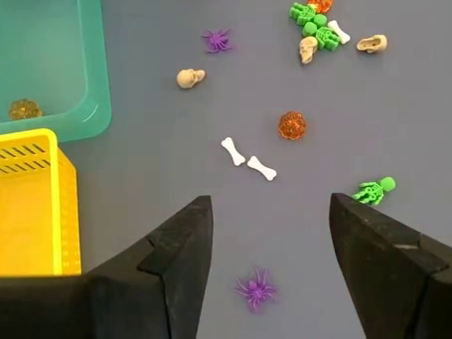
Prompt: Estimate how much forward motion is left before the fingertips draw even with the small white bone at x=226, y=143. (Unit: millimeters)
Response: Roughly 164 mm.

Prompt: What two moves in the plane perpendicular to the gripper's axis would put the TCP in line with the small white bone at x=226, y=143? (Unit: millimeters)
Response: Shift 20 mm left and 28 mm down.

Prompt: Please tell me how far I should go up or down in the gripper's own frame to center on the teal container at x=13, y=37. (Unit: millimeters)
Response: 57 mm up in the tool frame.

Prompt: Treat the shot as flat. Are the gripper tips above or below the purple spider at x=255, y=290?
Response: In the shot, the gripper tips are above the purple spider at x=255, y=290.

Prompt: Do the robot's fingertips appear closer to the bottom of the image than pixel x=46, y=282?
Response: No.

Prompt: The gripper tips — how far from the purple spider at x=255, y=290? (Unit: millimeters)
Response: Looks like 160 mm.

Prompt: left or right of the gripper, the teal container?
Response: I'd say left.

